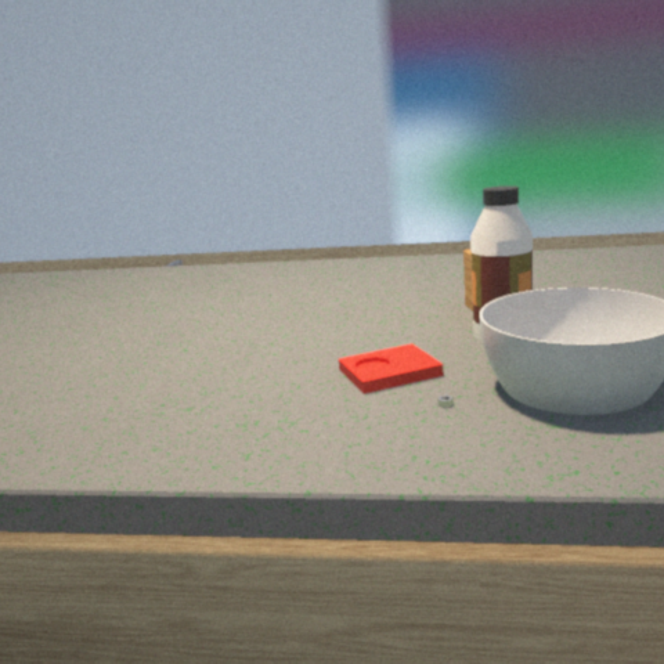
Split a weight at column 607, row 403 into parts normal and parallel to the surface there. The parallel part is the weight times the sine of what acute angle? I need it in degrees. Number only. 63
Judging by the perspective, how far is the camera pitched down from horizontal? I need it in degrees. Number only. 18
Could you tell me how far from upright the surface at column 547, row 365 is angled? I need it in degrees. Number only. 8
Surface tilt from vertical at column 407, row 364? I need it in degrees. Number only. 89
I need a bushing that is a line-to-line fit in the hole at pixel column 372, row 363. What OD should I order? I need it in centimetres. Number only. 2.8
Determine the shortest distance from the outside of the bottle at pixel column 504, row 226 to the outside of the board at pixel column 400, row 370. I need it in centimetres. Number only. 6.6
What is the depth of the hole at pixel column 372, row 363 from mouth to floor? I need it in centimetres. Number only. 0.4
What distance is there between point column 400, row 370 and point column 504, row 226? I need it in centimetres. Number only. 15.2
